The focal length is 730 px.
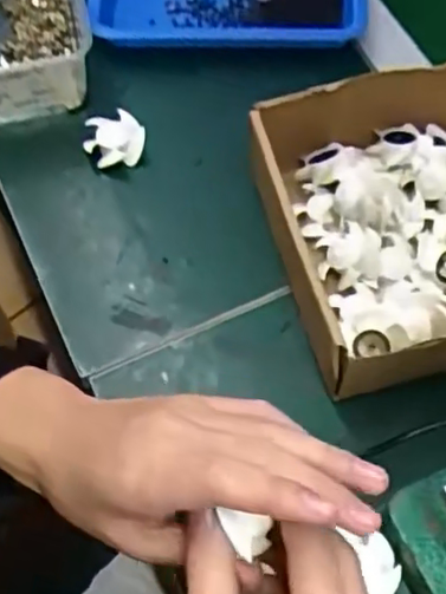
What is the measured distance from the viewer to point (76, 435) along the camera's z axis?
0.350 m

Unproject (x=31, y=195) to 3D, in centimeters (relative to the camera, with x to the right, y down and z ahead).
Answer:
(-13.8, -7.2, 53.9)

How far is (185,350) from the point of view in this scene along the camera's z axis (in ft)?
1.584

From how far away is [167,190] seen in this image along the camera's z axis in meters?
0.543

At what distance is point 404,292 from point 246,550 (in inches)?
9.00

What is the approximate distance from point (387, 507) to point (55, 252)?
0.284 metres

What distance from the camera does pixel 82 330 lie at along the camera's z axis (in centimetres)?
48.7

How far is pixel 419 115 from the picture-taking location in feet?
1.713

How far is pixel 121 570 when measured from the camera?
0.584 meters

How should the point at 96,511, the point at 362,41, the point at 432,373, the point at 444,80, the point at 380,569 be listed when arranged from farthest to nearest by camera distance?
the point at 362,41 > the point at 444,80 > the point at 432,373 > the point at 380,569 > the point at 96,511

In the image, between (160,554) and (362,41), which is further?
(362,41)

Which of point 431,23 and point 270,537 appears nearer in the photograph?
point 270,537

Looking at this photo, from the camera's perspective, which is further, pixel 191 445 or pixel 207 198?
pixel 207 198

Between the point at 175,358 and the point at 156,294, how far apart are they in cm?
4.9

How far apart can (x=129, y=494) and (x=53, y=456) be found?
5.9 centimetres

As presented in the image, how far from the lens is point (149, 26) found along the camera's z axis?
60.1 cm

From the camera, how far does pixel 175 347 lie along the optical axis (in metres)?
0.483

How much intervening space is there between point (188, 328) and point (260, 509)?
0.227 metres

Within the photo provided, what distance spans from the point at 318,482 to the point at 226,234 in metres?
0.269

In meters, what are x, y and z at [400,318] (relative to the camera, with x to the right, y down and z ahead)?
(0.110, 0.013, 0.454)

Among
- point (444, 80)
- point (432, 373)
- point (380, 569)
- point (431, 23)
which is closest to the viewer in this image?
point (380, 569)

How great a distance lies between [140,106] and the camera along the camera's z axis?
22.56 inches

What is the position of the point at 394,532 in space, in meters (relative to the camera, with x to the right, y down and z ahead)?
(0.091, 0.125, 0.380)
